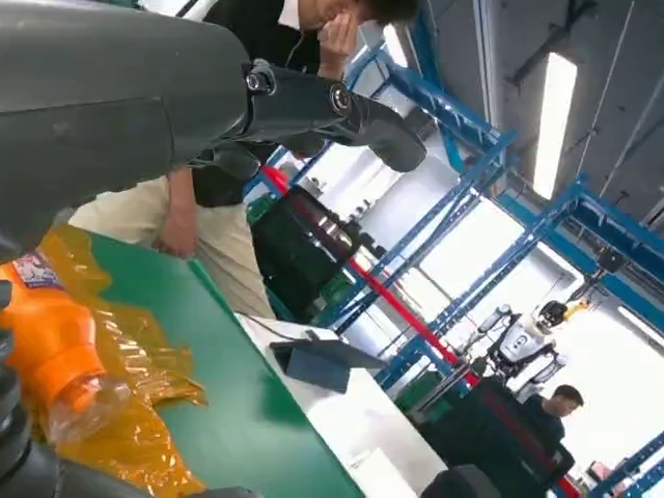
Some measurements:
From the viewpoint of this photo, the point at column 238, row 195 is 126.7 centimeters away.
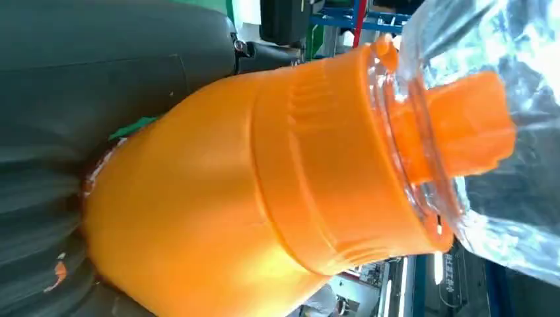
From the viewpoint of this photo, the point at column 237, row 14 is 66.8 centimeters away.
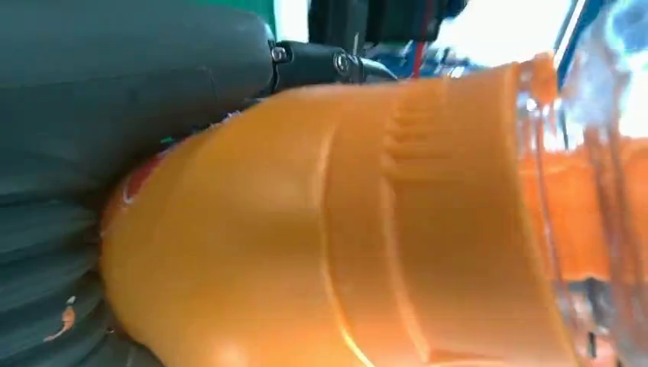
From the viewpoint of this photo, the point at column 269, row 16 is 62.1 centimeters away.
